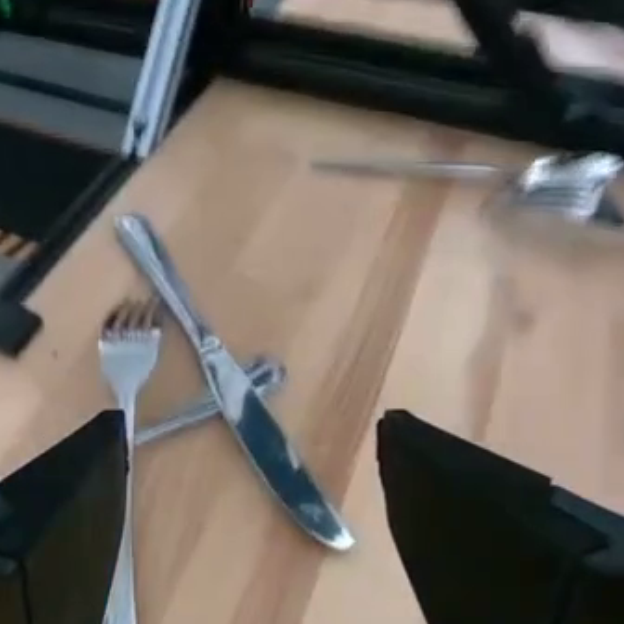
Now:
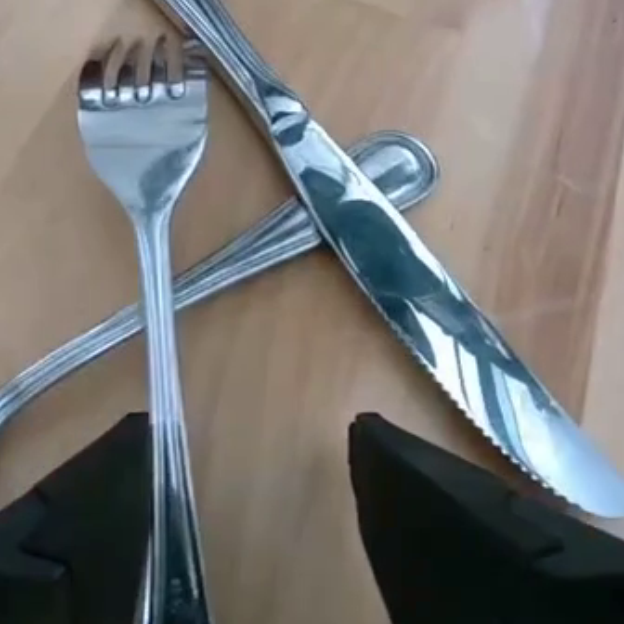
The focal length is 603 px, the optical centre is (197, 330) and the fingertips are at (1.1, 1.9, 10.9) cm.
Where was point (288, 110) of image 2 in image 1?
[212, 341]
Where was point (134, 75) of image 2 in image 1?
[133, 331]
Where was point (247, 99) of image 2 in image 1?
[189, 335]
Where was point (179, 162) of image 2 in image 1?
[144, 367]
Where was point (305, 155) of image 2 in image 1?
[213, 367]
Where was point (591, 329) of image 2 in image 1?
[356, 459]
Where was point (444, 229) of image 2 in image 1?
[286, 405]
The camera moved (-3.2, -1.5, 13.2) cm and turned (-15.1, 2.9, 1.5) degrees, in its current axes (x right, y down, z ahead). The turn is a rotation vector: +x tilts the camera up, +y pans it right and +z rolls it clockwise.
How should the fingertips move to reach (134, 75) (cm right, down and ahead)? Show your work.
Match in image 1: (133, 331)
Lens distortion: small
Corrected for the turn = (133, 331) rotated by (15.1, -2.9, -1.5) degrees = (97, 170)
Disparity in y = 170 − 75 = 95 px
Pixels from centre = 170 − 330 = -160 px
Depth = (focal length × move down − pixels from centre × move ahead) ÷ disparity = (603 × (-1.5) − (-160) × 13.2) ÷ 95 = (-904.5 − (-2112)) ÷ 95 = 1207.5 ÷ 95 = 12.7 cm
Right of the camera = (x − centre x) × depth ÷ focal length = (134 − 197) × 12.7 ÷ 603 = -1.3 cm
Down from the camera = (y − centre y) × depth ÷ focal length = (75 − 330) × 12.7 ÷ 603 = -5.4 cm
From the fingertips = (right, down, depth) − fingertips = (-1.3, -5.4, 12.7) − (1.1, 1.9, 10.9) = (-2.4, -7.3, 1.8) cm
Between the fingers? no
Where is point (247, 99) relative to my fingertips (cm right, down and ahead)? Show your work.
Match in image 1: (189, 335)
Lens distortion: small
Corrected for the turn = (189, 335) rotated by (15.1, -2.9, -1.5) degrees = (155, 173)
Disparity in x = 155 − 247 = -92 px
Pixels from centre = 155 − 197 = -42 px
Depth = (focal length × move right − pixels from centre × move ahead) ÷ disparity = (603 × (-3.2) − (-42) × 13.2) ÷ (-92) = (-1929.6 − (-554.4)) ÷ (-92) = -1375.2 ÷ (-92) = 14.9 cm
Right of the camera = (x − centre x) × depth ÷ focal length = (247 − 197) × 14.9 ÷ 603 = 1.2 cm
Down from the camera = (y − centre y) × depth ÷ focal length = (99 − 330) × 14.9 ÷ 603 = -5.7 cm
From the fingertips = (right, down, depth) − fingertips = (1.2, -5.7, 14.9) − (1.1, 1.9, 10.9) = (0.1, -7.6, 4.0) cm
Between the fingers? no
